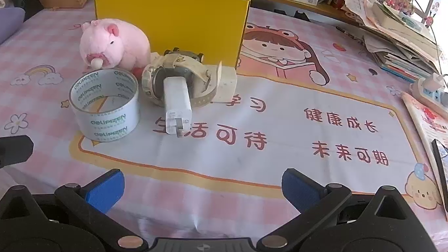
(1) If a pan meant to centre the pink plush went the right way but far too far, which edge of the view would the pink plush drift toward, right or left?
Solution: Right.
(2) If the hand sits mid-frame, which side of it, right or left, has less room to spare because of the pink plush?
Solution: Left.
